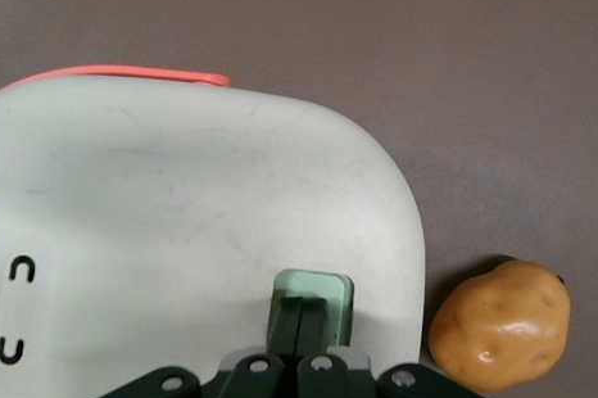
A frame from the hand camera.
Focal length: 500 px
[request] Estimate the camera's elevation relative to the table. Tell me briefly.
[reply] The camera is 0.348 m above the table.
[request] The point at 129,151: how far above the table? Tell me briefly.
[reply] The point at 129,151 is 0.184 m above the table.
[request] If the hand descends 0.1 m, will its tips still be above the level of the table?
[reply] Yes
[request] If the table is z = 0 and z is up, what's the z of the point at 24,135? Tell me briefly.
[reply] The point at 24,135 is 0.184 m above the table.
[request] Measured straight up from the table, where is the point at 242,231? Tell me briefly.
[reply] The point at 242,231 is 0.187 m above the table.
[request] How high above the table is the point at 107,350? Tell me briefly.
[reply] Measured up from the table, the point at 107,350 is at 0.185 m.
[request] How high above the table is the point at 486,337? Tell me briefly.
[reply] The point at 486,337 is 0.054 m above the table.
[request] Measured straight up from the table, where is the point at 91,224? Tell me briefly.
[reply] Relative to the table, the height of the point at 91,224 is 0.185 m.
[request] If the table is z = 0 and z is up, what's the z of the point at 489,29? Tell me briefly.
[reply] Measured up from the table, the point at 489,29 is at 0.000 m.
